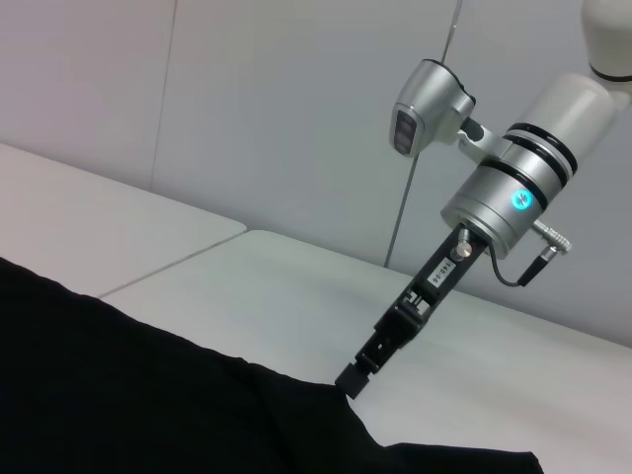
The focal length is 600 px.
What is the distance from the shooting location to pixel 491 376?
591 millimetres

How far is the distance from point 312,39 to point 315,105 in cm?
8.6

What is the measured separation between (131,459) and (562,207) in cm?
60.9

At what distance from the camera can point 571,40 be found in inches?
28.47

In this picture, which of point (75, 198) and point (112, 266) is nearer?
point (112, 266)

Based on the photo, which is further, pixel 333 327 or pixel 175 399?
pixel 333 327

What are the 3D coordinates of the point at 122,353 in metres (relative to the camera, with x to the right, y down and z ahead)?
(-0.144, 0.087, 0.468)

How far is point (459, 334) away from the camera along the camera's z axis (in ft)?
2.207

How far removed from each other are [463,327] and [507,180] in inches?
11.89

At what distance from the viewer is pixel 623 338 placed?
0.772m

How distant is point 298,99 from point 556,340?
1.499 feet

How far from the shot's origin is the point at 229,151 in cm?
89.0

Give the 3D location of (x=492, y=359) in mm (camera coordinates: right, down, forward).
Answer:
(189, 124, 628)

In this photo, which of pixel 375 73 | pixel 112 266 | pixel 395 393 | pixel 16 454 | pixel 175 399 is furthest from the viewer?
pixel 375 73

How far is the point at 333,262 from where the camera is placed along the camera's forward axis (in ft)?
2.658

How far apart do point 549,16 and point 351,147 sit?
0.288 metres

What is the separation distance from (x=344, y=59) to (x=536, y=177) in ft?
1.455

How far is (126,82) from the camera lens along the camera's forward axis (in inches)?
36.01

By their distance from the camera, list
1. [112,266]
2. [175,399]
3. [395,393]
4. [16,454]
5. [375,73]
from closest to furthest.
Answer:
[16,454], [175,399], [395,393], [112,266], [375,73]

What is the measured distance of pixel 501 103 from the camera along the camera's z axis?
29.93 inches

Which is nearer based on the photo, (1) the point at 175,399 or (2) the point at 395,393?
(1) the point at 175,399

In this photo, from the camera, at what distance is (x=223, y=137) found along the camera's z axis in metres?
0.888

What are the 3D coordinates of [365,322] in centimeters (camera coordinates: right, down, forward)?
(6.1, 8.8, 64.6)
